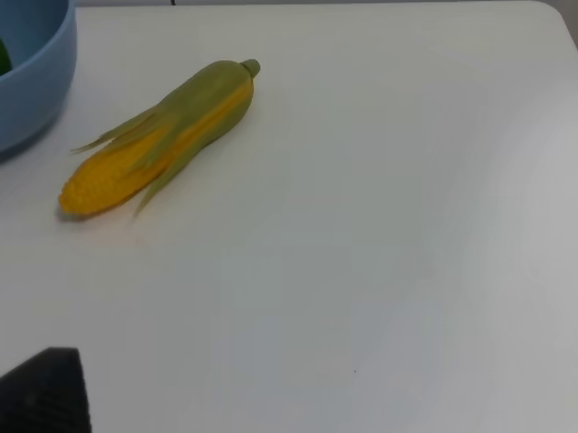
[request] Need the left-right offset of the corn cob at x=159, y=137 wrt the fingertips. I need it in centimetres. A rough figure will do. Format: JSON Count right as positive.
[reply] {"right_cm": -14}
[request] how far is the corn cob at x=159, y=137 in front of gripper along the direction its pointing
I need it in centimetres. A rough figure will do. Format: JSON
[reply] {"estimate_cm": 36}
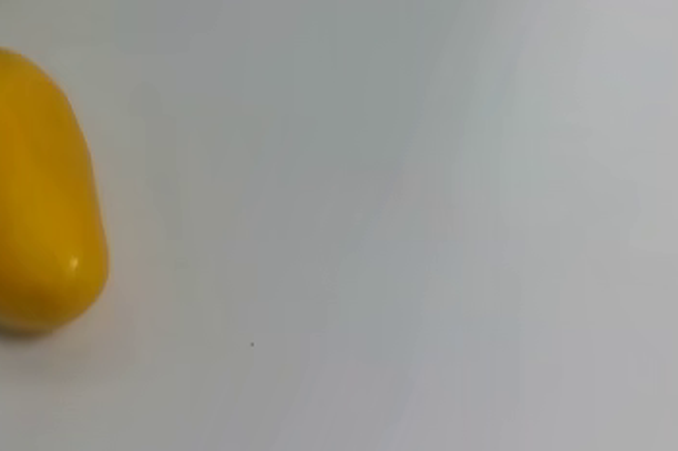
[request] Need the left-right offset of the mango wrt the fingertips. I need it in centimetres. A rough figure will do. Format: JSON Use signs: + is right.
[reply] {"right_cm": -10}
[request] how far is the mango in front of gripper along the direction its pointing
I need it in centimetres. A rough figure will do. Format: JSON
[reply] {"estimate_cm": 24}
